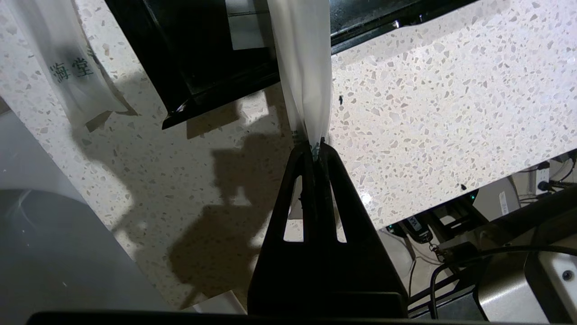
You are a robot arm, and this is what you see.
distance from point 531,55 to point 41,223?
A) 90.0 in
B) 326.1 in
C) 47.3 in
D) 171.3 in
C
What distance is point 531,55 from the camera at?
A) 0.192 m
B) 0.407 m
A
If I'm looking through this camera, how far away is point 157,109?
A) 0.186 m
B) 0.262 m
A
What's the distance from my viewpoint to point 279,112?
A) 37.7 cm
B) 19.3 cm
B
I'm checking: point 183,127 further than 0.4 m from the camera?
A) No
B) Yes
A
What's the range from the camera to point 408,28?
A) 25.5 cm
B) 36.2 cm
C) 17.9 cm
C
